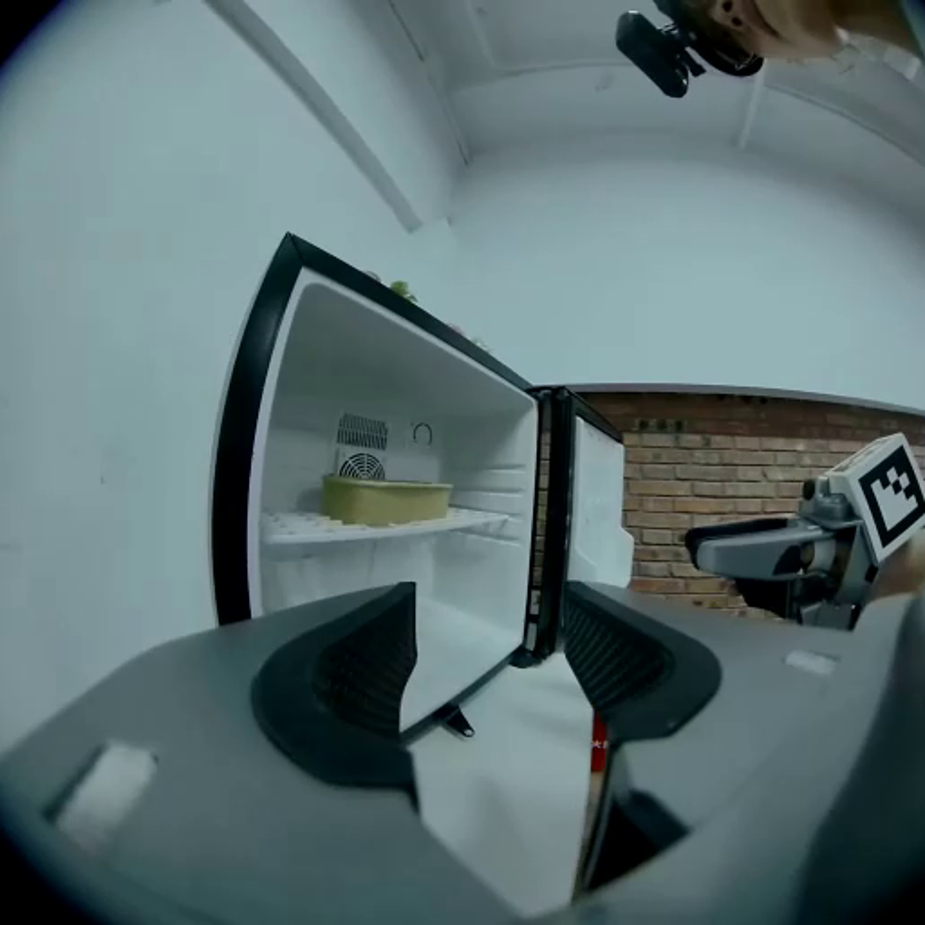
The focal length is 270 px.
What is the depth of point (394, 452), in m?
0.457
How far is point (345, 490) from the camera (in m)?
0.272
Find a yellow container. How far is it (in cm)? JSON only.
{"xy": [347, 499], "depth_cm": 27.0}
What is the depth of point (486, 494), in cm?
47.6
